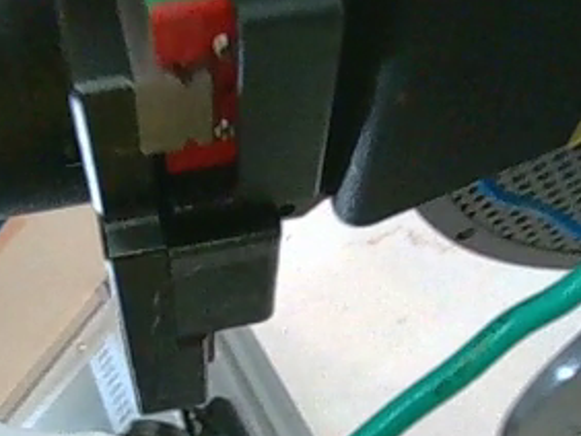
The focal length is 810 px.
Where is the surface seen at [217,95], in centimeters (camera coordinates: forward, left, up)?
(7.0, 0.6, 1.0)

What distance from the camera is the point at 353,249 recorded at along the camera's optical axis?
1.943 ft

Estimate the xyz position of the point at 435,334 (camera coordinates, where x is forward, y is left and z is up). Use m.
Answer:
(0.519, -0.091, -0.074)

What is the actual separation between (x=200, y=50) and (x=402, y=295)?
49.2 centimetres

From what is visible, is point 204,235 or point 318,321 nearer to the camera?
point 204,235

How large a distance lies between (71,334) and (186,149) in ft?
2.458

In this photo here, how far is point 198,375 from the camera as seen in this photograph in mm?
104

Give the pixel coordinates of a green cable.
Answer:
(441, 377)

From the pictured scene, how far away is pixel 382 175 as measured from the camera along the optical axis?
11.8 cm

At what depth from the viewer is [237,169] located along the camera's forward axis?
0.254 feet

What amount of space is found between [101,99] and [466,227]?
136mm

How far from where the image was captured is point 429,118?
0.110m

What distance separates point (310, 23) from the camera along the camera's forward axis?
66 mm

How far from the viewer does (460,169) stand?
0.122 metres

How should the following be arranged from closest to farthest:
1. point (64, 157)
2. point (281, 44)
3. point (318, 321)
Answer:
point (281, 44)
point (64, 157)
point (318, 321)

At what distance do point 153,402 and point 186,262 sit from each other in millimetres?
33

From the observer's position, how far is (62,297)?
77.0 centimetres

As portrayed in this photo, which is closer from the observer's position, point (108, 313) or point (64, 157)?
point (64, 157)
